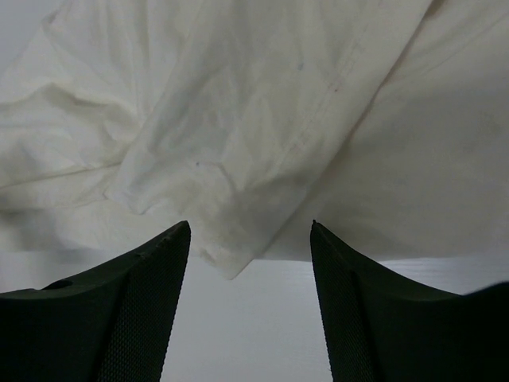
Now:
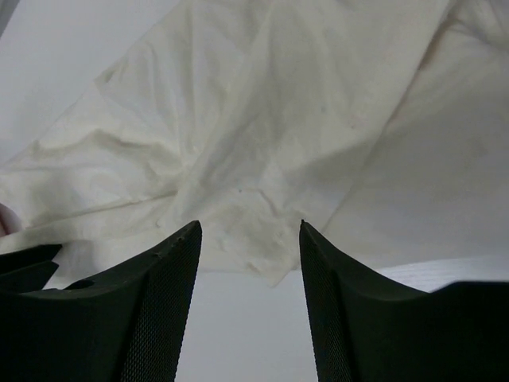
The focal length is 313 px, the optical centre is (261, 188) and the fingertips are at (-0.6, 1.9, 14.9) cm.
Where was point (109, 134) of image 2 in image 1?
[62, 90]
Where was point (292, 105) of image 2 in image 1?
[262, 58]
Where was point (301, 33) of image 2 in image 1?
out of view
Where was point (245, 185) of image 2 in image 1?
[203, 157]
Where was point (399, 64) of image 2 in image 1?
[402, 8]
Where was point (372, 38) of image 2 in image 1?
out of view
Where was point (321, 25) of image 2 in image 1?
out of view
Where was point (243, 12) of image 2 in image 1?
out of view
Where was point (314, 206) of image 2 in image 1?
[282, 188]
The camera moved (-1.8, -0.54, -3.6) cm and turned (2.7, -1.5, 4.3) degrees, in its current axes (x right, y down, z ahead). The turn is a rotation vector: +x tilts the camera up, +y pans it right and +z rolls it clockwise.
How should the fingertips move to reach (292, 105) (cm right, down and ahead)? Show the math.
In image 1: (262, 58)
Lens distortion: small
Corrected for the turn = (262, 58) rotated by (-2.7, 1.5, -4.3) degrees = (261, 75)
Shift in x = 261 - 292 = -31 px
Pixels from centre = 261 - 261 = 0 px
Depth = (focal length × move right - pixels from centre × move ahead) / shift = (313 × (-1.8) - 0 × (-3.6)) / (-31) = (-563.4 - 0) / (-31) = -563.4 / (-31) = 18.2 cm
Right of the camera = (x - centre x) × depth / focal length = (292 - 261) × 18.2 / 313 = 1.8 cm
Down from the camera = (y - centre y) × depth / focal length = (105 - 188) × 18.2 / 313 = -4.8 cm
From the fingertips = (right, down, depth) - fingertips = (1.8, -4.8, 18.2) - (-0.6, 1.9, 14.9) = (2.4, -6.7, 3.3) cm
Between the fingers? no
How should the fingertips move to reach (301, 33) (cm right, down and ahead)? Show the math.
In image 1: out of view, so can't triangulate
Depth by eye ≈ 16.8 cm
Right of the camera = (x - centre x) × depth / focal length = (301 - 261) × 16.8 / 313 = 2.1 cm
Down from the camera = (y - centre y) × depth / focal length = (33 - 188) × 16.8 / 313 = -8.3 cm
From the fingertips = (right, down, depth) - fingertips = (2.1, -8.3, 16.8) - (-0.6, 1.9, 14.9) = (2.7, -10.2, 1.9) cm
Between the fingers? no
